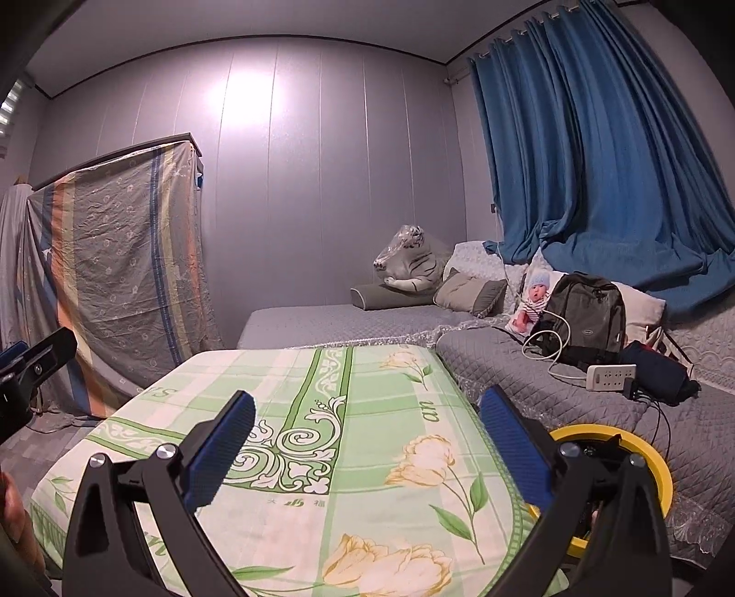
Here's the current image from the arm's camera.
<question>Estimate depth: the green-and-cream checked cloth at (367, 505). (in feet)</question>
<answer>0.8</answer>
<question>The point at (315, 471) — depth? (in feet)</question>
<answer>1.0</answer>
<question>What's the spatial distance between the point at (285, 130) and the green-and-cream checked cloth at (367, 505)? (in feet)</question>
<answer>7.6</answer>
<question>How far away from the viewer does the point at (466, 383) sit? (in feet)</question>
<answer>3.6</answer>
<question>Tell me the distance from the camera to the point at (285, 130). (in feet)</question>
<answer>5.9</answer>
<question>how far away is the point at (315, 471) from the point at (399, 236)
(in feet)</question>
<answer>6.1</answer>
<question>How do the point at (399, 236) and the point at (592, 327) compare, which is closer to the camera?</question>
<answer>point at (592, 327)</answer>
